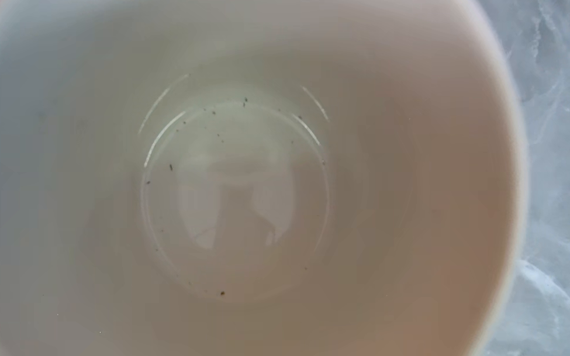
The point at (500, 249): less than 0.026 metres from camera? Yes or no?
no
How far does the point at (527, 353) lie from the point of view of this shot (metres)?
0.162 metres
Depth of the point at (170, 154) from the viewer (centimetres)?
13.1 centimetres
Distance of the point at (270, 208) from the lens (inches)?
5.3 inches
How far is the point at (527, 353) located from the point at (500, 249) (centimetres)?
13.2 centimetres
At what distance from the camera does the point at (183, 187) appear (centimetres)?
13.2 centimetres
